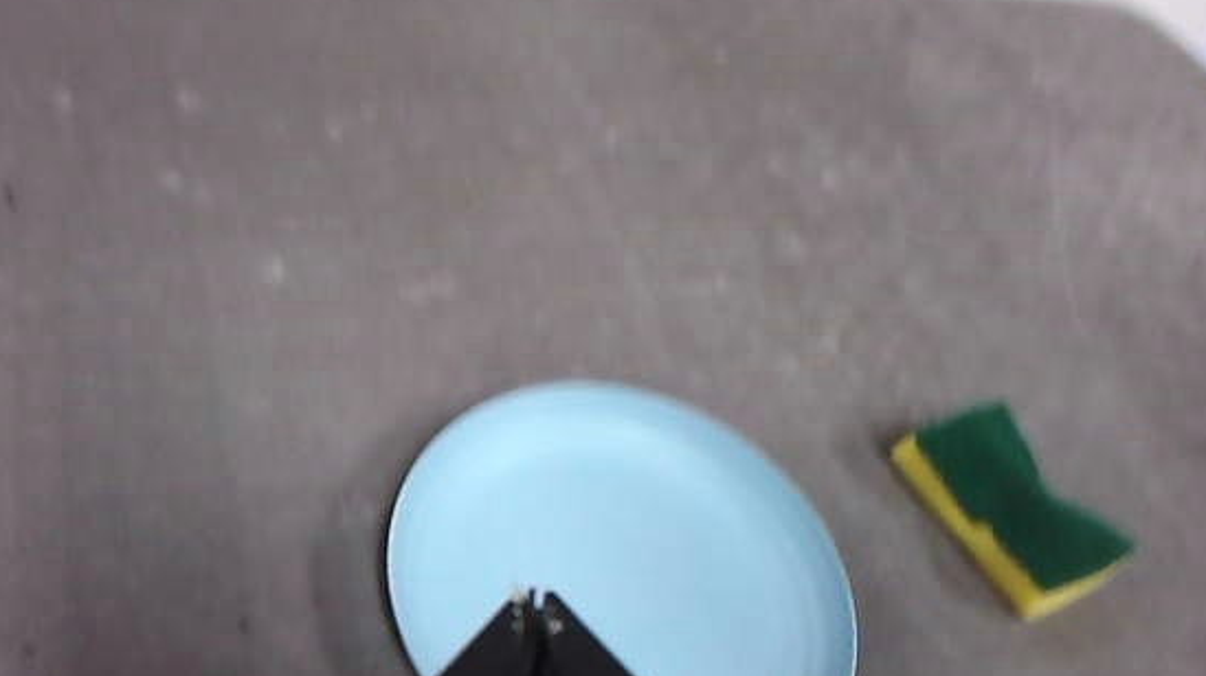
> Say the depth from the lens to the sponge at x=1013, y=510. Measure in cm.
47.9 cm.
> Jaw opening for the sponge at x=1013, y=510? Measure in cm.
5.1 cm.
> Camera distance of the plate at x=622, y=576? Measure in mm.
435 mm.
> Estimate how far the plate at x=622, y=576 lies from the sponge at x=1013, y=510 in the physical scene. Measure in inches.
7.8 in.
